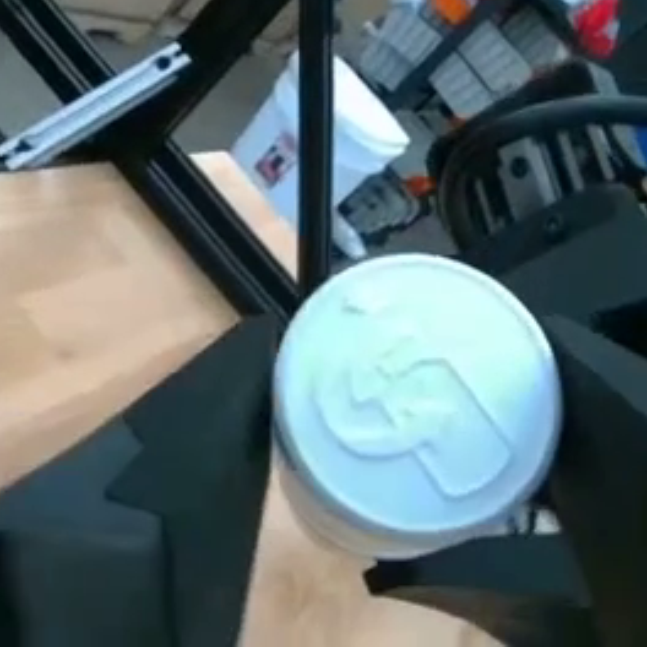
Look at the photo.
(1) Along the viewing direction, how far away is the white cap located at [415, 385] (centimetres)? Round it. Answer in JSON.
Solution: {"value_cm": 9}
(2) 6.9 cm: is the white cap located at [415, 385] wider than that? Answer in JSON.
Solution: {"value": false}
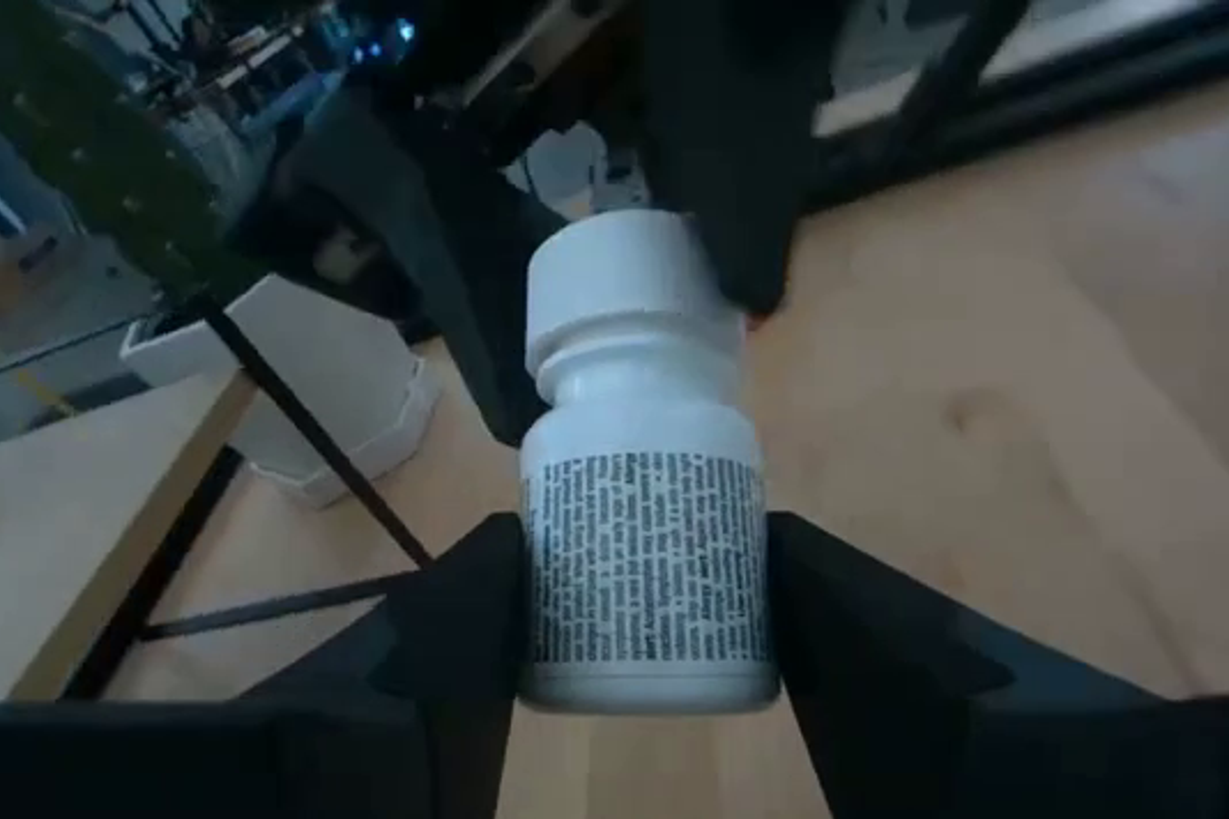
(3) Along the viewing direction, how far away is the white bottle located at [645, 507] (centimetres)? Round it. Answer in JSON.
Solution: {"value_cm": 9}
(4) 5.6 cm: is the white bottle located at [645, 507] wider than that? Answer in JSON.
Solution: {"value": false}
